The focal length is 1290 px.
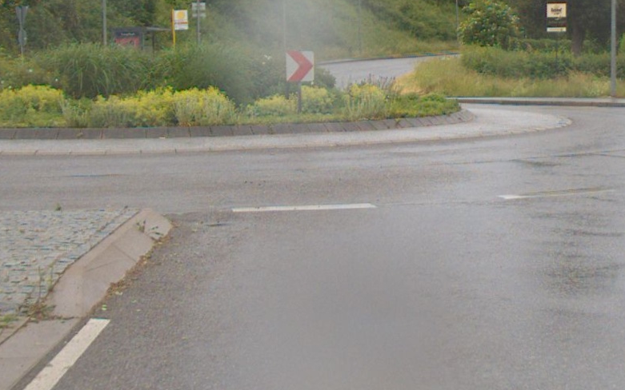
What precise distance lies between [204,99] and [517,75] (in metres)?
25.7

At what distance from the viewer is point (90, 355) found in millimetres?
7034

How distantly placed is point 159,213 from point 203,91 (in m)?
11.2

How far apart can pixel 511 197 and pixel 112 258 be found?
215 inches

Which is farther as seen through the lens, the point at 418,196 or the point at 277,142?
the point at 277,142

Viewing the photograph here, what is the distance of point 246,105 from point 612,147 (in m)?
7.03

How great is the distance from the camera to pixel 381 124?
22.5 meters

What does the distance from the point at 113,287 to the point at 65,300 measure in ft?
1.79

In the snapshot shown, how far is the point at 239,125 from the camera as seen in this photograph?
69.5 feet

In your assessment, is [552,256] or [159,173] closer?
[552,256]

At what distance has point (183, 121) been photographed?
2147 cm

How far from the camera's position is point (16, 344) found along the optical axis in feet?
23.6

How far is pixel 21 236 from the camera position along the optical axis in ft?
33.2

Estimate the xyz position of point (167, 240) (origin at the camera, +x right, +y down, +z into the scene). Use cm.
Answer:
(-118, 34, 1078)

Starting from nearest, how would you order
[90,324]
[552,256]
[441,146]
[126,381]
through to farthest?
[126,381]
[90,324]
[552,256]
[441,146]

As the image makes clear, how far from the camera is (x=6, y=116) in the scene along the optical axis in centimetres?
2211

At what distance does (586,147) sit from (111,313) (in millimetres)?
12267

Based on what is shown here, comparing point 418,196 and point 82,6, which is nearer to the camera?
point 418,196

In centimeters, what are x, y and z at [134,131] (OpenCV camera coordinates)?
(-282, -98, 2078)

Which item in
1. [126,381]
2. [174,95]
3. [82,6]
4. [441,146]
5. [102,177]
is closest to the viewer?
[126,381]

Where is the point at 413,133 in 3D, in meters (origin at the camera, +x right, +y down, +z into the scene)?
(1.72, -1.01, 21.92)

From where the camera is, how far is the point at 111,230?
34.7 feet

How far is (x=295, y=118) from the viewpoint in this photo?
22.0 metres
